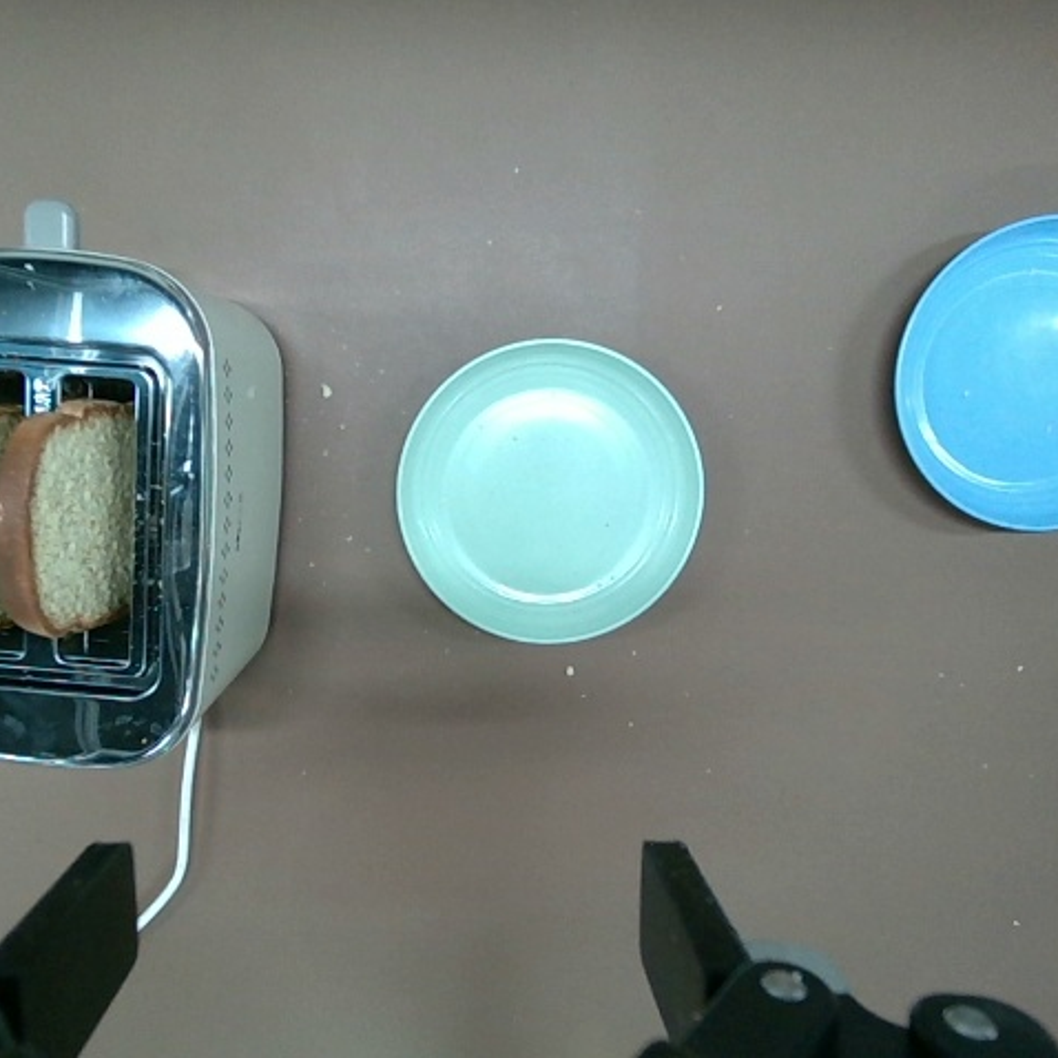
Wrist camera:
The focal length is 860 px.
- Claim one: the mint-green plate at (550, 465) is bigger than the bread slice at (63, 532). Claim two: the bread slice at (63, 532) is bigger than the mint-green plate at (550, 465). Which claim is false, claim two or claim one?
- claim two
- If held right in front of the wrist camera, which would block less of the view, the mint-green plate at (550, 465) or the bread slice at (63, 532)?
- the bread slice
